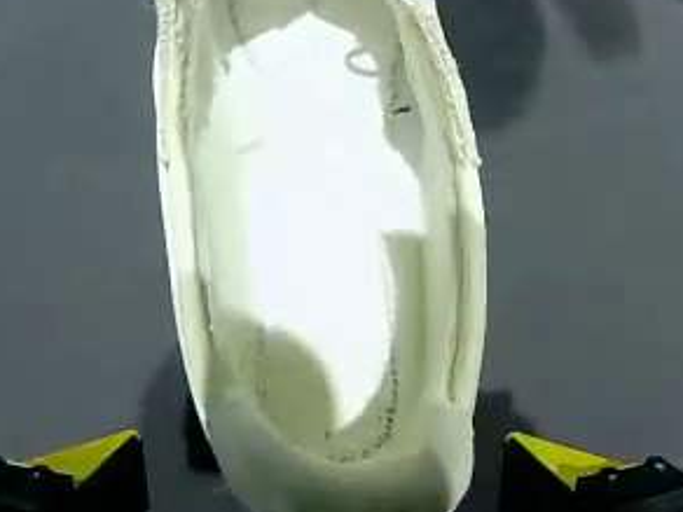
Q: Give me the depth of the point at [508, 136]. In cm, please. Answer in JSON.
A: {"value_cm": 21.0}
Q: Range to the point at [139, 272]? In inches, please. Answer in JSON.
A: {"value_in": 7.6}
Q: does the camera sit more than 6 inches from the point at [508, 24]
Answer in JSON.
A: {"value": true}
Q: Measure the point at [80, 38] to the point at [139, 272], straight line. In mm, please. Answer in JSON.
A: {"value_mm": 130}
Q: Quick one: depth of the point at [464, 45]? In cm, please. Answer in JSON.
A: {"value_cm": 21.8}
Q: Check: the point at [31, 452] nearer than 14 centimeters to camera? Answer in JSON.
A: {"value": false}
